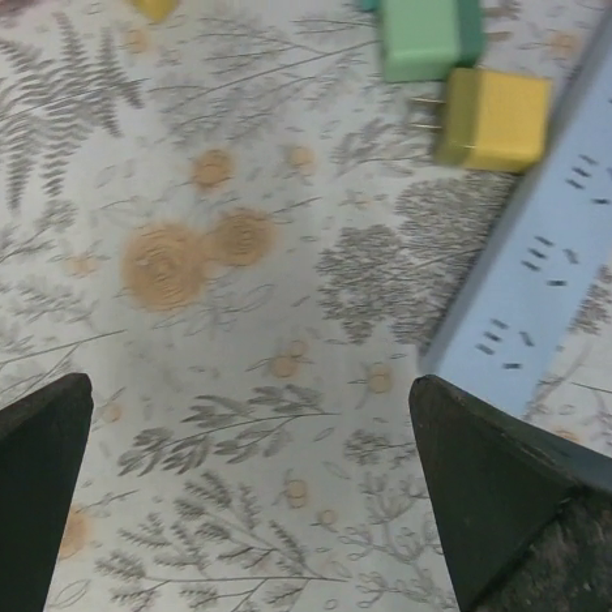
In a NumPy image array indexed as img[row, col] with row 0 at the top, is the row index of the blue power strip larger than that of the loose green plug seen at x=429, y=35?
Yes

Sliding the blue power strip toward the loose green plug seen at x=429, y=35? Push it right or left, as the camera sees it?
Left

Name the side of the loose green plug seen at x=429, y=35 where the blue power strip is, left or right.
Right

